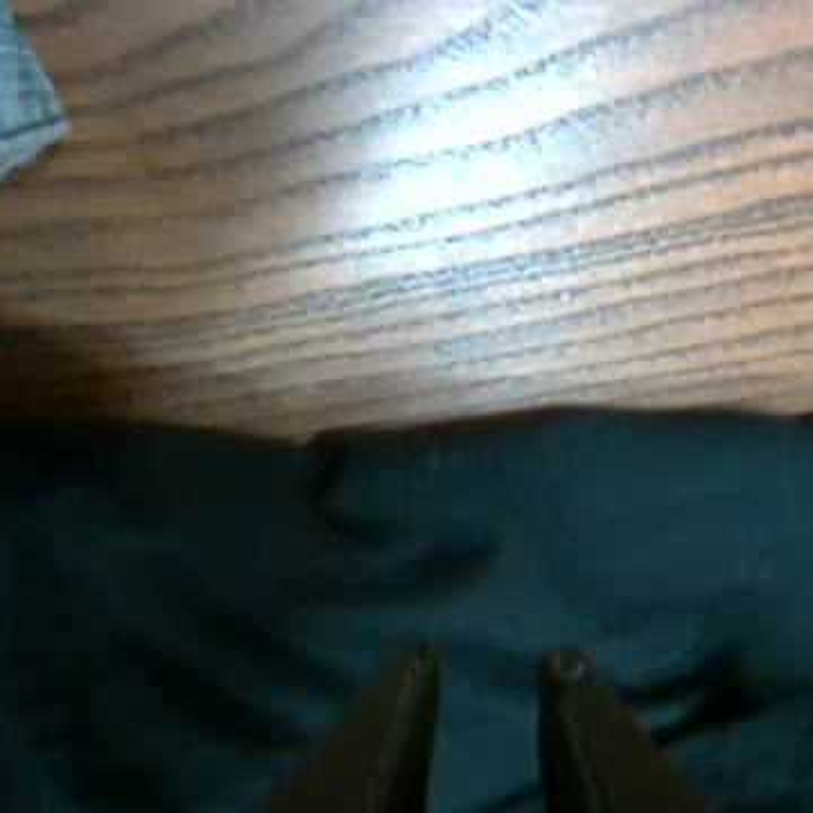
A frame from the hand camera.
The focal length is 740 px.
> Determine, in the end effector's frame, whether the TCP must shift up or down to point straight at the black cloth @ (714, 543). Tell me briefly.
It's down.
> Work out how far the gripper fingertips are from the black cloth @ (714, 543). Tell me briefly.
I'd put it at 0.12 m.
